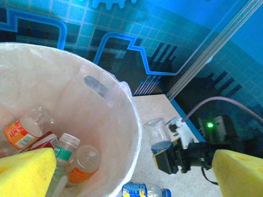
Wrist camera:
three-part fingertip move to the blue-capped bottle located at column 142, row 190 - Right: 2.3 centimeters / down: 34.8 centimeters / forward: 20.3 centimeters
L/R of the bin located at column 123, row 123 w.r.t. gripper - Left
